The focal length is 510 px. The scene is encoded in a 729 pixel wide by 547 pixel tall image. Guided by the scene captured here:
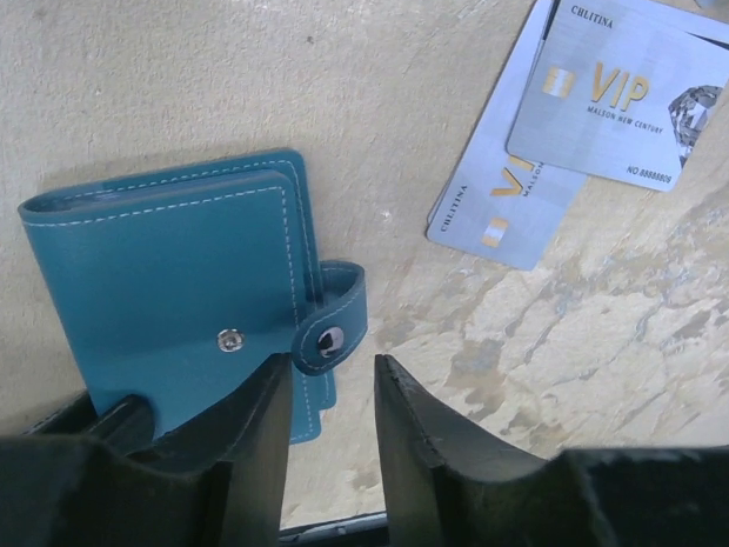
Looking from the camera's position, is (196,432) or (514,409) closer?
(196,432)

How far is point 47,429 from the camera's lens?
0.149m

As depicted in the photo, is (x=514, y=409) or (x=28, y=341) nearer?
(x=28, y=341)

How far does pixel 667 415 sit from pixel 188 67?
307mm

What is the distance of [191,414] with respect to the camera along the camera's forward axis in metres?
0.169

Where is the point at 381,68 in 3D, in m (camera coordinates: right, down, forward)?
(0.005, -0.063, 0.157)

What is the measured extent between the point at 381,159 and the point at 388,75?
0.026 m

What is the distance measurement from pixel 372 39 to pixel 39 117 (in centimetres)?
9.5

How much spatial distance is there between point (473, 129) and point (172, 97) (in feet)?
0.321

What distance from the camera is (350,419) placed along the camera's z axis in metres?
0.217

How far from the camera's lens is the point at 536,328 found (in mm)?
230

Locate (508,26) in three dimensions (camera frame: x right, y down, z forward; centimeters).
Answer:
(4.6, -7.9, 16.6)

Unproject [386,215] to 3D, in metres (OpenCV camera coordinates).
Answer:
(0.007, -0.020, 0.180)

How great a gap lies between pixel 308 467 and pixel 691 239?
0.202 meters

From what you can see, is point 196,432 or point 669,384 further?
point 669,384

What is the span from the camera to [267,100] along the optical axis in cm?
14.9

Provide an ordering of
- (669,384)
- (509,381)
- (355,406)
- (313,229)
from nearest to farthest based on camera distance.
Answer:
(313,229)
(355,406)
(509,381)
(669,384)

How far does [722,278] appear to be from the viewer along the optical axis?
25.9 cm

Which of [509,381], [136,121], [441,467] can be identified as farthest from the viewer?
[509,381]

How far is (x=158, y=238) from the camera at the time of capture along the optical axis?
0.139 metres

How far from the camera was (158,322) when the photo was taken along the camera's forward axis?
0.493 feet

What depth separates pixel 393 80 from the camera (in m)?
0.160

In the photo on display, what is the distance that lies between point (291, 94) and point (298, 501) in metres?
0.174
